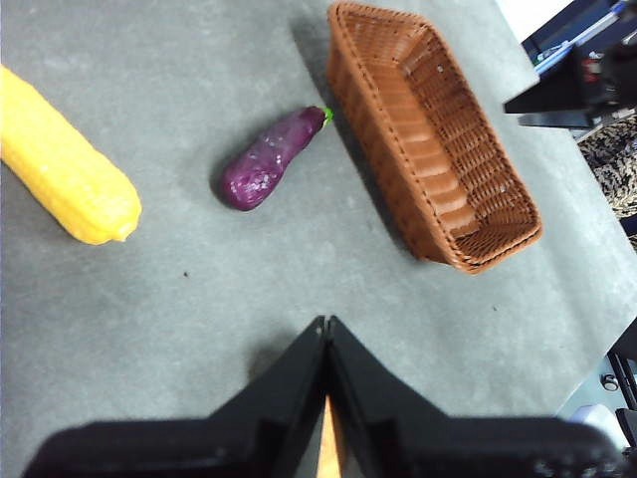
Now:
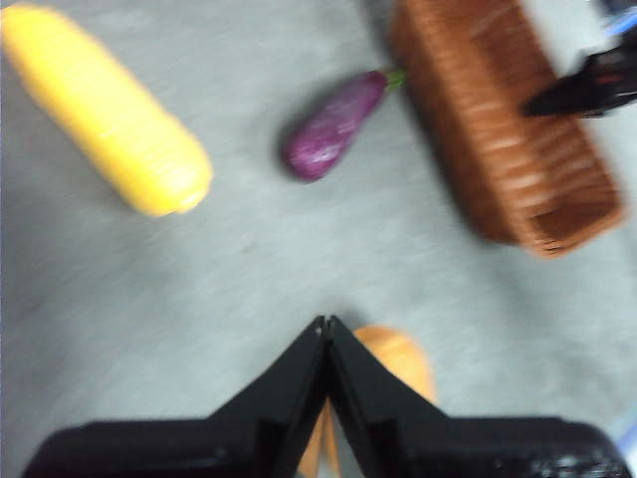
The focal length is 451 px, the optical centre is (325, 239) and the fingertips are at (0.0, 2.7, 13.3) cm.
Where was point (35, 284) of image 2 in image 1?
out of view
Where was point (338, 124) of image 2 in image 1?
[275, 155]
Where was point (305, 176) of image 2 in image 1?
[242, 204]
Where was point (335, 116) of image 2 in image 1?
[272, 147]
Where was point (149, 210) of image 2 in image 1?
[87, 238]
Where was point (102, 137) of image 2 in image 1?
[40, 172]
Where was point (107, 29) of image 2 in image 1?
[52, 71]
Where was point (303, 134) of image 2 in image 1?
[241, 165]
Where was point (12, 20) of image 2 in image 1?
out of view
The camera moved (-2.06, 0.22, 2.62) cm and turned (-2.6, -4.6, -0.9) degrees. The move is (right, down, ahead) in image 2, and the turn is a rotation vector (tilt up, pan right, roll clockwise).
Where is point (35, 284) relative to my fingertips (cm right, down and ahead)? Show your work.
In image 1: out of view, so can't triangulate
Depth by eye: about 22.1 cm
Right of the camera = (x - centre x) * depth / focal length = (35 - 325) * 22.1 / 451 = -14.2 cm
Down from the camera = (y - centre y) * depth / focal length = (284 - 239) * 22.1 / 451 = 2.2 cm
From the fingertips = (right, down, depth) - fingertips = (-14.2, 2.2, 22.1) - (0.0, 2.7, 13.3) = (-14.2, -0.5, 8.8) cm
Between the fingers? no
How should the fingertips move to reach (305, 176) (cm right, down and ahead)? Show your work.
In image 1: (242, 204)
Lens distortion: small
With the camera's turn undone = (242, 204) rotated by (2.6, 4.6, 0.9) degrees = (279, 183)
Disparity in x = 279 - 305 = -26 px
Pixels from centre = 279 - 325 = -46 px
Depth = (focal length * move right - pixels from centre * move ahead) / disparity = (451 * (-2.06) - (-46) * 2.62) / (-26) = (-929.06 - (-120.52)) / (-26) = -808.54 / (-26) = 31.1 cm
Right of the camera = (x - centre x) * depth / focal length = (305 - 325) * 31.1 / 451 = -1.4 cm
Down from the camera = (y - centre y) * depth / focal length = (176 - 239) * 31.1 / 451 = -4.3 cm
From the fingertips = (right, down, depth) - fingertips = (-1.4, -4.3, 31.1) - (0.0, 2.7, 13.3) = (-1.4, -7.0, 17.8) cm
Between the fingers? no
